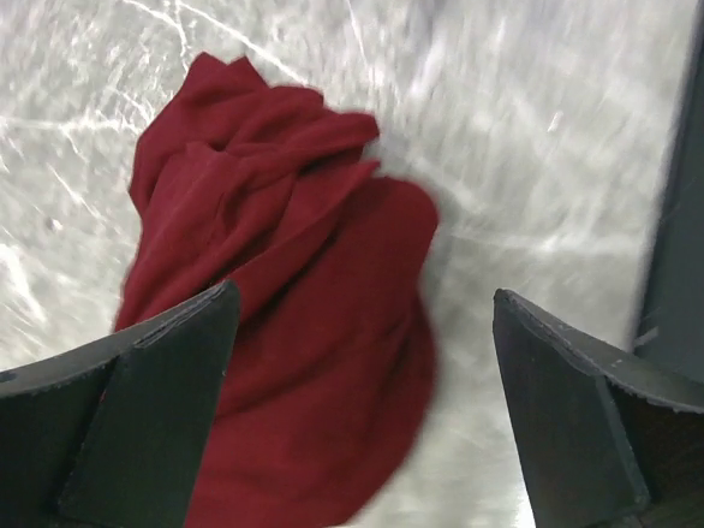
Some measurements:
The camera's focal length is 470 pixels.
How far forward along the gripper's pointing direction does the t-shirt @ x=288, y=276 sit relative to the gripper's fingertips? Roughly is fine. For the fingertips to be even with the t-shirt @ x=288, y=276, the arm must advance 5 cm.
right of the claw: the t-shirt @ x=288, y=276? No
